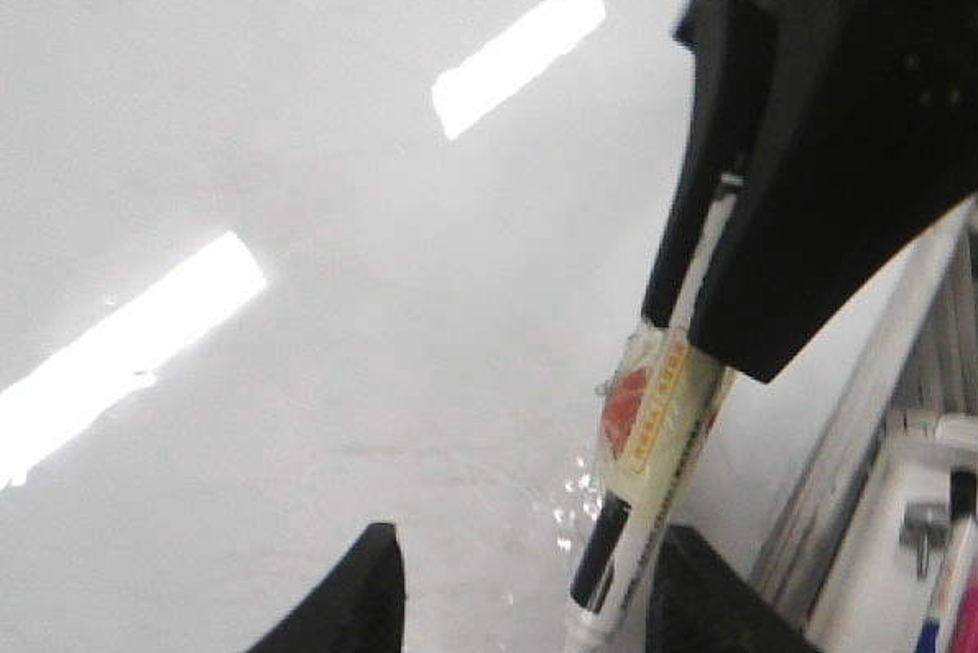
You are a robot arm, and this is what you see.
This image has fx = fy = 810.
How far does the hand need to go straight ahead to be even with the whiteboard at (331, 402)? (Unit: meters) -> It's 0.139m.
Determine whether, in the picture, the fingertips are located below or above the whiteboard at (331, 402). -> The fingertips appear below the whiteboard at (331, 402) in the picture.
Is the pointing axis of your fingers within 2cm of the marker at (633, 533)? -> nope
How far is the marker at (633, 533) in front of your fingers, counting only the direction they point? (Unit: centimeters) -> Estimated 5.6cm.
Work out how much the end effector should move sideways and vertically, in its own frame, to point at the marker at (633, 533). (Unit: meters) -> Move the gripper 0.025m right and 0.029m down.
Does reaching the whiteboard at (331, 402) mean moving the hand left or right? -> I'd say left.
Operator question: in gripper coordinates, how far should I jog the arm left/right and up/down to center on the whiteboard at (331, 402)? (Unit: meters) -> Shift 0.060m left and 0.034m down.
